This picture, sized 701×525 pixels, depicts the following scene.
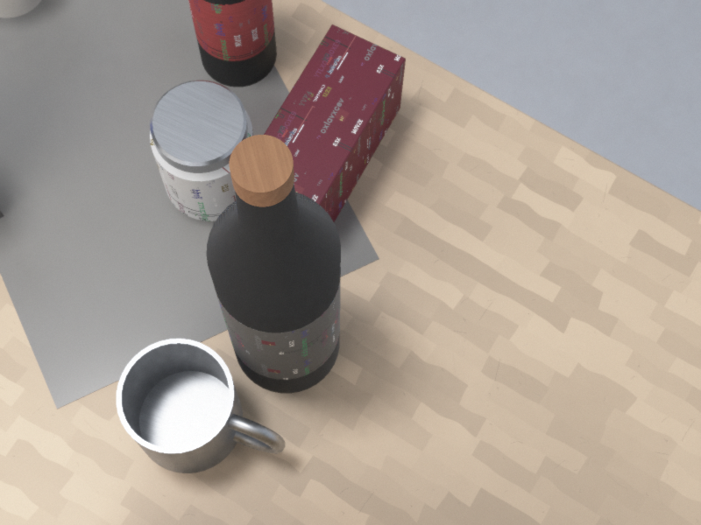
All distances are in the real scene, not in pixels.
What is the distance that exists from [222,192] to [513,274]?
0.22m

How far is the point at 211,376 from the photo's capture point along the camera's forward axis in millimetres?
798

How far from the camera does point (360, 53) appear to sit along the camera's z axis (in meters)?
0.81

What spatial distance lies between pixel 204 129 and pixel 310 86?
0.283ft

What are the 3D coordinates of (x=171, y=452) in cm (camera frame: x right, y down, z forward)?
(-11.3, 12.0, 70.8)

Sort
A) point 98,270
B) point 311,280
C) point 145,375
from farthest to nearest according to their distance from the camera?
point 98,270 → point 145,375 → point 311,280

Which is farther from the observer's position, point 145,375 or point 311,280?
point 145,375

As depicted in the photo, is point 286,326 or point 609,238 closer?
point 286,326

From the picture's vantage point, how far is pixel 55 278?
0.82m

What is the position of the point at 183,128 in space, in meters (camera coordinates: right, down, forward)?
(-0.113, -0.091, 0.760)

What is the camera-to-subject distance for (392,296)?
0.82m

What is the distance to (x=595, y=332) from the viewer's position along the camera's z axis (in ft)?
2.68

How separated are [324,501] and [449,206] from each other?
0.24 meters

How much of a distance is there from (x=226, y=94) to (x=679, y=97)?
1019 mm

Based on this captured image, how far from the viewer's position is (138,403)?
0.78 meters

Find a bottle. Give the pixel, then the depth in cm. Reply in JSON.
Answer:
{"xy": [276, 271], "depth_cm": 59.9}

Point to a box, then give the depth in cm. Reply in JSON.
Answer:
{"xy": [338, 115], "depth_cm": 78.8}

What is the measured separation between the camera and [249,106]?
876 millimetres

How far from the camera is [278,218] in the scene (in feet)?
1.83
